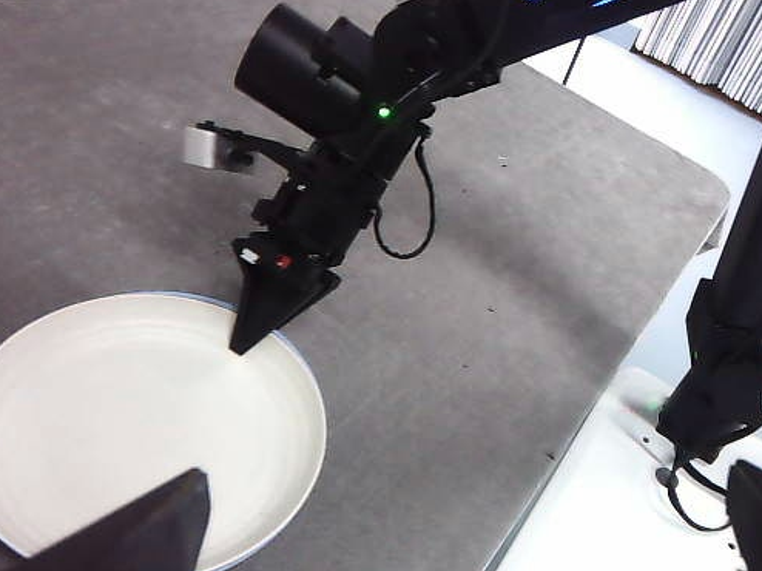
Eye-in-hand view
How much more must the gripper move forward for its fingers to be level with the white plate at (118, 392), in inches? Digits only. 12
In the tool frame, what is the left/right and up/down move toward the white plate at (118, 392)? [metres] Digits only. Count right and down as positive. [-0.23, 0.14]
